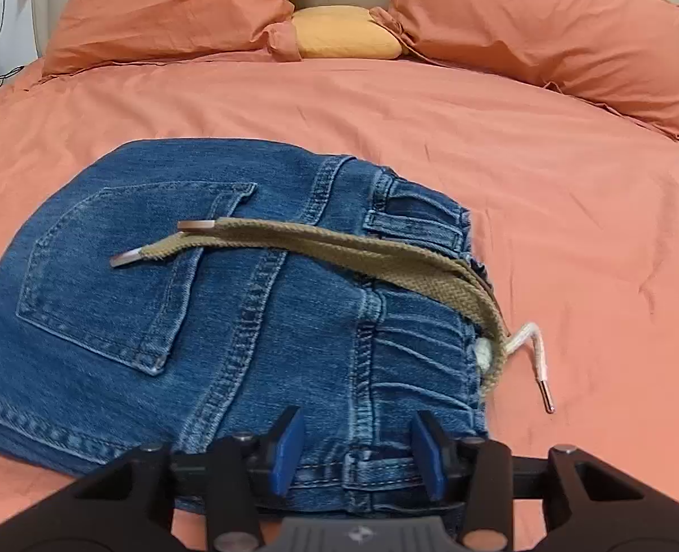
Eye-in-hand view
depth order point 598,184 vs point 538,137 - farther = point 538,137
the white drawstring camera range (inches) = 9.3
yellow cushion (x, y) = 345,33
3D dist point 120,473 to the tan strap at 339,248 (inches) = 5.8
